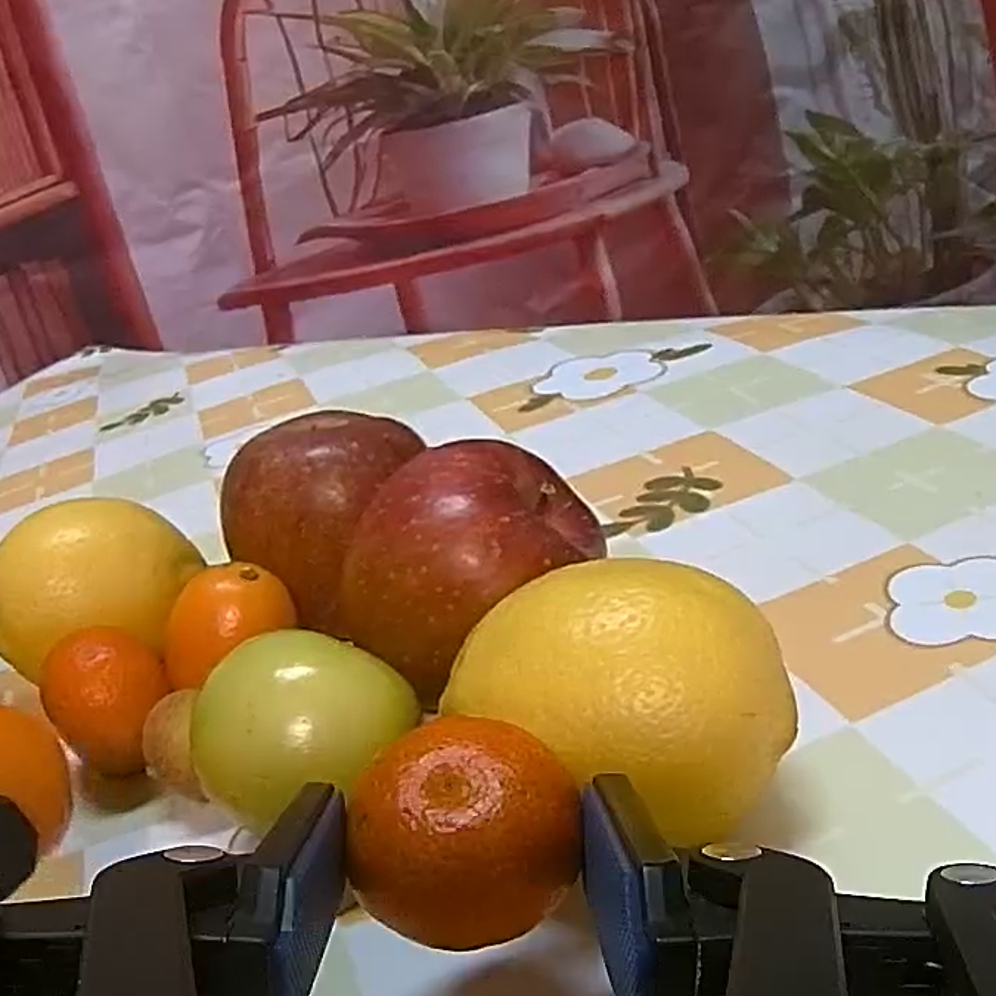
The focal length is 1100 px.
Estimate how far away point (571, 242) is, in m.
1.026
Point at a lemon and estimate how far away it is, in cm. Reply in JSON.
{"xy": [641, 670], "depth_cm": 17.8}
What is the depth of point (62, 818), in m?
0.191
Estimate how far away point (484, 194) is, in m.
0.986
